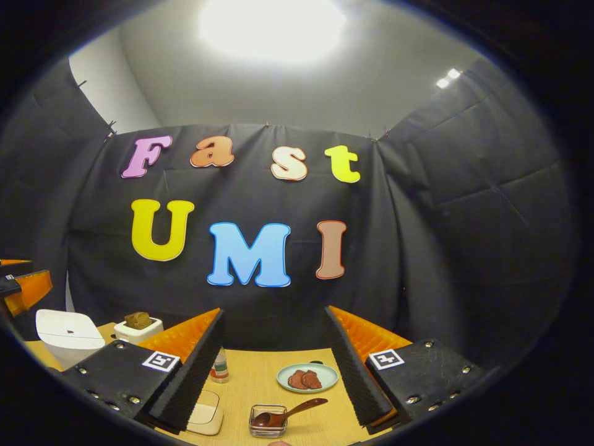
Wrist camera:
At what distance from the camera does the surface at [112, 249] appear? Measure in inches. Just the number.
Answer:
25.8
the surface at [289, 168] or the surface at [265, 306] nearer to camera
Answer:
surface at [265, 306]
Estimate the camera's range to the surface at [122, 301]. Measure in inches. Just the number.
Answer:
24.0
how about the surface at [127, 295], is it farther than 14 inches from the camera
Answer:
yes
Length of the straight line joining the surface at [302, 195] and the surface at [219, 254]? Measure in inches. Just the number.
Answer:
20.0
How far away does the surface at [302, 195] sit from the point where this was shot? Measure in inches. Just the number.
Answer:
38.4
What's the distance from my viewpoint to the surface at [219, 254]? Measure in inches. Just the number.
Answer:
31.8
